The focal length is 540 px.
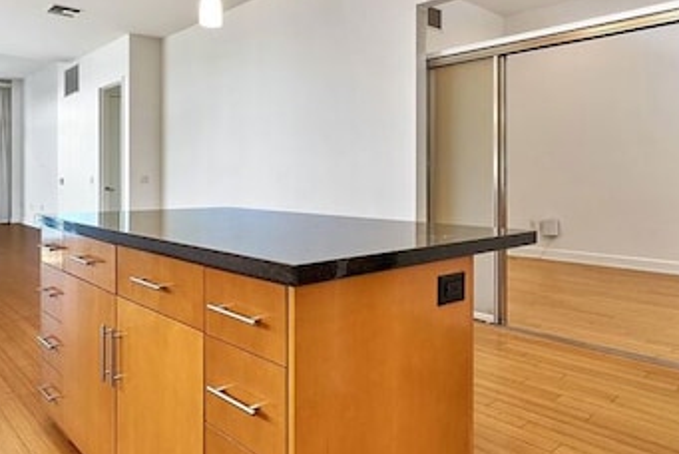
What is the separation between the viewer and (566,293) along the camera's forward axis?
4908 millimetres

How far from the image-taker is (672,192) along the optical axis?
18.4 feet

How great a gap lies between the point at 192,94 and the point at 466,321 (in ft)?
18.4

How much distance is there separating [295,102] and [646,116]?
12.2 ft

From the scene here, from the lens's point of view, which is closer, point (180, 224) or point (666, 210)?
point (180, 224)

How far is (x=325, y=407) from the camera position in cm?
115

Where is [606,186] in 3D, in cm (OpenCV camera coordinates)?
(292, -48, 605)

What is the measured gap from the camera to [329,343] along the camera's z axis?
1.15 metres

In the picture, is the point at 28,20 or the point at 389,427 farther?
the point at 28,20

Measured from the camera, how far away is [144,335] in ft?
5.03

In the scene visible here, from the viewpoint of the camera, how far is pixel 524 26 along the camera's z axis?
6.52m

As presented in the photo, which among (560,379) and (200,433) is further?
(560,379)

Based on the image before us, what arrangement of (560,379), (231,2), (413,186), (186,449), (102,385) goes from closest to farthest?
(186,449) < (102,385) < (560,379) < (413,186) < (231,2)

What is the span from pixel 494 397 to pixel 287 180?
2864 mm

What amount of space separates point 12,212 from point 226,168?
714 cm

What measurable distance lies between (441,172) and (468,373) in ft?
9.33

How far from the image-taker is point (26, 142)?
10.2m

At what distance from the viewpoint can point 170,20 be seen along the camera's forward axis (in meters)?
6.08

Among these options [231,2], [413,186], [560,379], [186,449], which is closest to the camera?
[186,449]

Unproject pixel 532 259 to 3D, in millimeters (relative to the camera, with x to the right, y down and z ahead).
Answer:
(2224, 348, 6433)

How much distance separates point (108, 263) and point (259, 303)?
811 mm

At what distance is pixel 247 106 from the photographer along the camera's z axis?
5.47 meters

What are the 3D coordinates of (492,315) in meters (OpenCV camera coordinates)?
(1.11, 0.63, 4.09)
